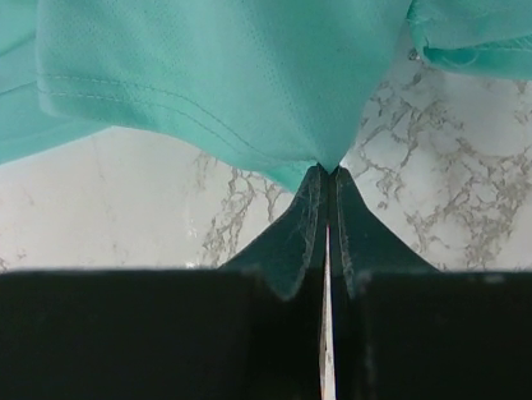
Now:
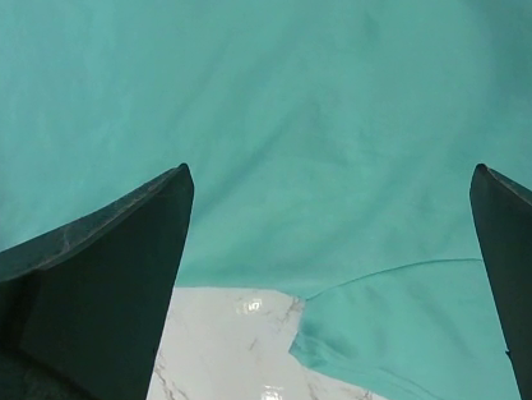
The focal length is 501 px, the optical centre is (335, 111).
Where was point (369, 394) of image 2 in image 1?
out of view
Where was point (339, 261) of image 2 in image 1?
hidden
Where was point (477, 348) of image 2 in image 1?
hidden
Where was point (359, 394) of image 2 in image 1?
out of view
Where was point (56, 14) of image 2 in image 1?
out of view
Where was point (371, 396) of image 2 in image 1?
out of view
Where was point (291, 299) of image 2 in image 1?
hidden
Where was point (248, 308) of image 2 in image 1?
hidden
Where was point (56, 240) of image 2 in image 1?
on the gripper
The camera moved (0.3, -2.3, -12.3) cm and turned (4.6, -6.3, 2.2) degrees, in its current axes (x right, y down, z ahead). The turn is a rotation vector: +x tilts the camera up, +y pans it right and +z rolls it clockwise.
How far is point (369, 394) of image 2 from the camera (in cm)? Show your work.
In image 1: out of view, so can't triangulate
Depth by eye ≈ 33.9 cm
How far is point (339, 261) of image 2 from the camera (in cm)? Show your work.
In image 1: hidden, so can't triangulate
Depth by eye ≈ 33.5 cm
